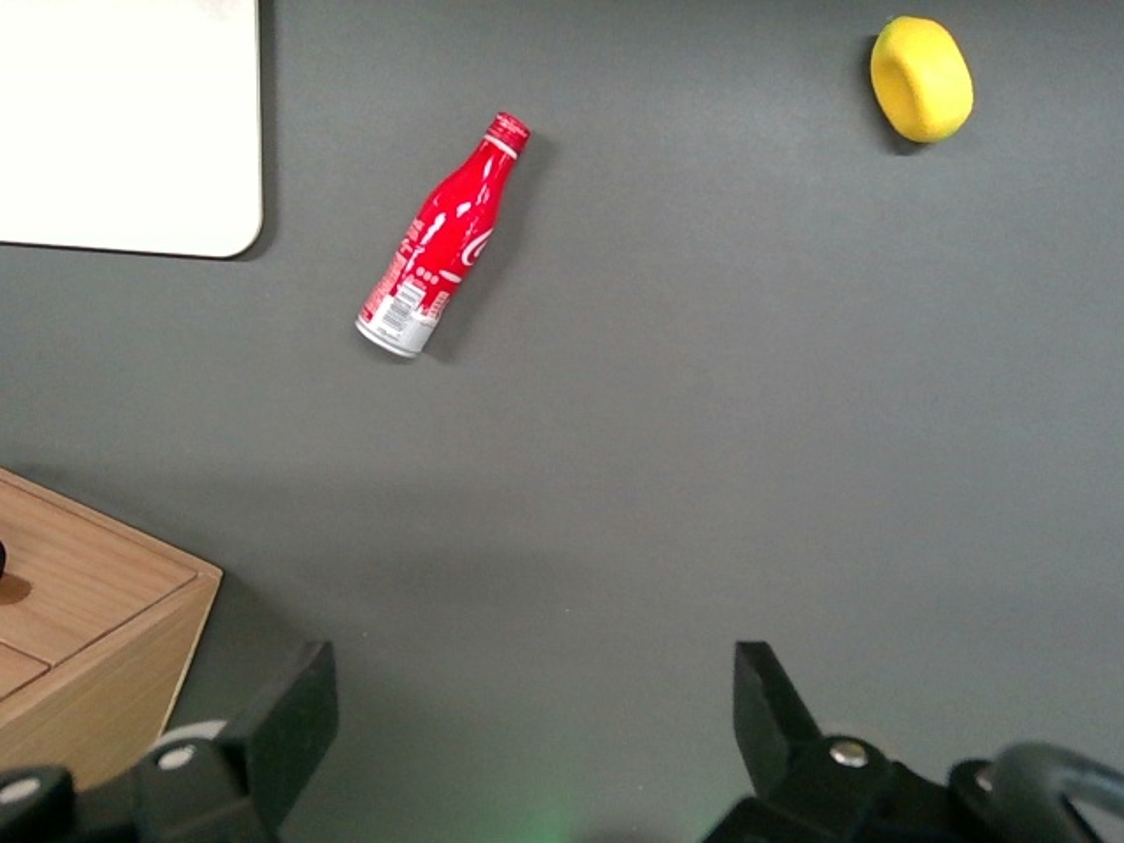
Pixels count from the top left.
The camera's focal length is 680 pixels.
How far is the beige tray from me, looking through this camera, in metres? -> Roughly 0.516 m
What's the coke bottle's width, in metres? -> Roughly 0.051 m
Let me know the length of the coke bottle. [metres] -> Roughly 0.190 m
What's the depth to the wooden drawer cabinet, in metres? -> Roughly 0.459 m
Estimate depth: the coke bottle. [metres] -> Roughly 0.478 m
